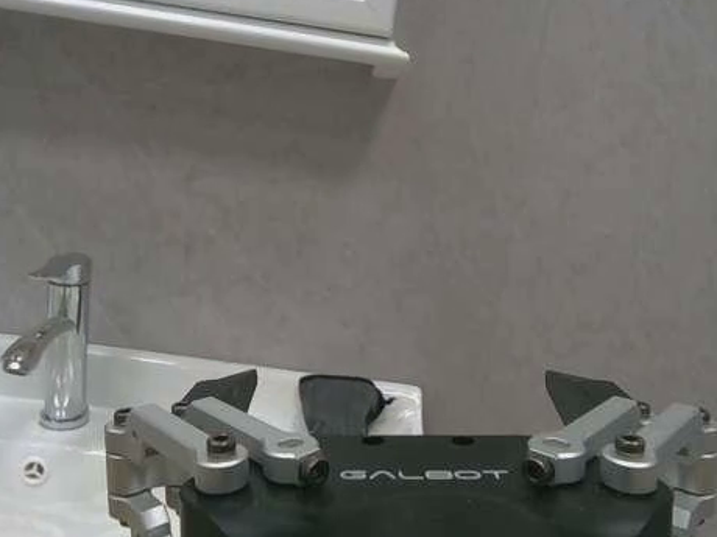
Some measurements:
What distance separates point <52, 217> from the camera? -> 28.3 in
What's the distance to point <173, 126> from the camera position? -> 27.6 in
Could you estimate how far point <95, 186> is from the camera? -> 28.1 in
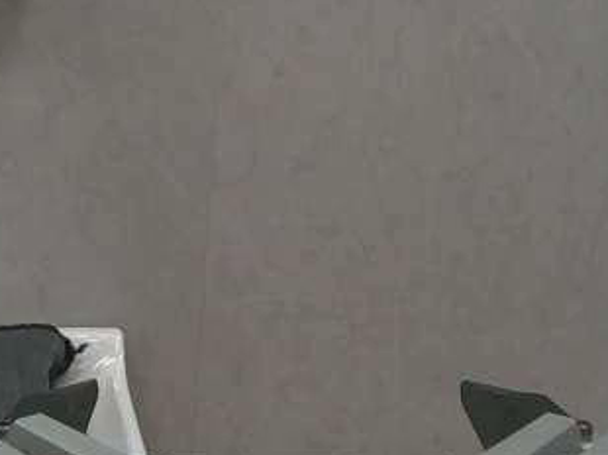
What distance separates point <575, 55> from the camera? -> 33.7 in
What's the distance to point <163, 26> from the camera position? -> 27.8 in
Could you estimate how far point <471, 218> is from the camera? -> 33.6 in
